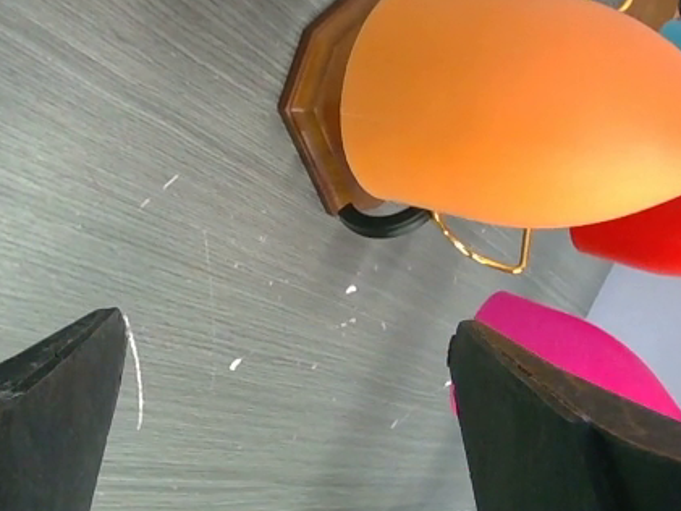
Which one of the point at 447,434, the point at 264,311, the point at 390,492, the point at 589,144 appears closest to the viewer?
the point at 589,144

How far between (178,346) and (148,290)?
0.155ft

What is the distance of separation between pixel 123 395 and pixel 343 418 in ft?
0.729

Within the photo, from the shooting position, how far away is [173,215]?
1.078 feet

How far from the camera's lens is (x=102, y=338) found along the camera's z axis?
0.130 metres

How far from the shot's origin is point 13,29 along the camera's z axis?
0.240m

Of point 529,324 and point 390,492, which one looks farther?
point 390,492

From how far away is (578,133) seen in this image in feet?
0.586

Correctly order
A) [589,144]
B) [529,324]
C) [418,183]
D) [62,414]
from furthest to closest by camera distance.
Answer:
[529,324] → [418,183] → [589,144] → [62,414]

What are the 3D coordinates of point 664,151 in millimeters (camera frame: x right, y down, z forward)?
(88, -29, 178)

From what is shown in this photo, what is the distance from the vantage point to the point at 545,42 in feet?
0.596

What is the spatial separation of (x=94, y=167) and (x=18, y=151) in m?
0.036

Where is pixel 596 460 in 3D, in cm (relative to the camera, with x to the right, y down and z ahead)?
(3.2, 2.5, 8.1)

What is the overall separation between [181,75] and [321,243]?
6.24 inches

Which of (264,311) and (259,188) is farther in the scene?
(264,311)

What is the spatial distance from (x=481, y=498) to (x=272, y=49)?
0.271 meters

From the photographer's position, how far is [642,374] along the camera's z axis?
33.7 centimetres

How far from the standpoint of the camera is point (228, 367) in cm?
40.1

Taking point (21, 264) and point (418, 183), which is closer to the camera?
point (418, 183)

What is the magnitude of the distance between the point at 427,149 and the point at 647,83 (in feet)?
0.204

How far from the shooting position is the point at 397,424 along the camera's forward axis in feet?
1.947

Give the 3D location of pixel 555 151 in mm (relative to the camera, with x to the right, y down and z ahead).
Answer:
(60, -29, 182)

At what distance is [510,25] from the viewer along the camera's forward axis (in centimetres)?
18.7
